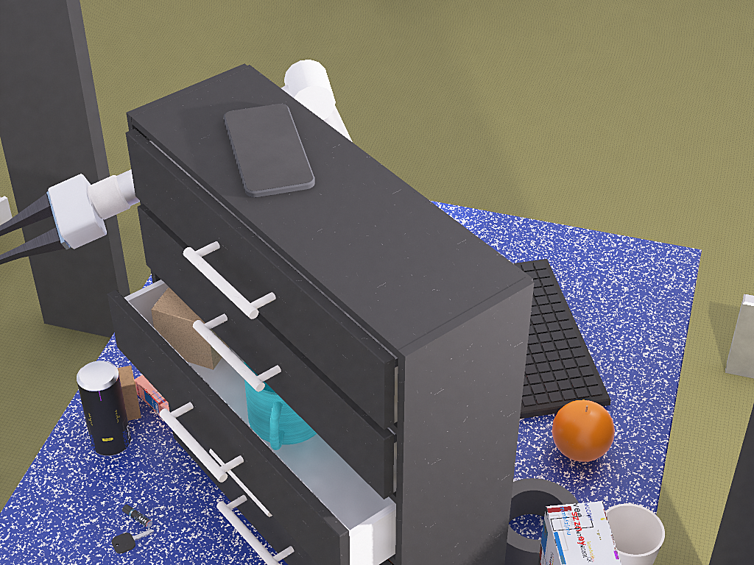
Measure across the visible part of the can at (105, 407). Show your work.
Physical size ≈ 5.1 cm
Edge pixels: (84, 412), (123, 404)
Size in pixels = √((123 - 84)² + (412 - 404)²) = 40 px
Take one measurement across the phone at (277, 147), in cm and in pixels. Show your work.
Physical size ≈ 7.1 cm
Edge pixels: (236, 160), (300, 140)
Size in pixels = √((300 - 236)² + (160 - 140)²) = 67 px
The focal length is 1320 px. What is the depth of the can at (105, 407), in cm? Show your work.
Depth = focal length · physical size / size in pixels = 1320 · 5.1 / 40 = 168.3 cm
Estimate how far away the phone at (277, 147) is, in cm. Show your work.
Depth = focal length · physical size / size in pixels = 1320 · 7.1 / 67 = 139.9 cm
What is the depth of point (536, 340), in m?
1.89
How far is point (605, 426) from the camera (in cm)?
170.8
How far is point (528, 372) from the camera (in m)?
1.85
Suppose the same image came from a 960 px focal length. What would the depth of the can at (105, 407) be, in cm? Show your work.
Depth = focal length · physical size / size in pixels = 960 · 5.1 / 40 = 122.4 cm
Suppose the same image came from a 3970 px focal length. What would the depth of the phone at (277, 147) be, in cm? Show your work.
Depth = focal length · physical size / size in pixels = 3970 · 7.1 / 67 = 420.7 cm
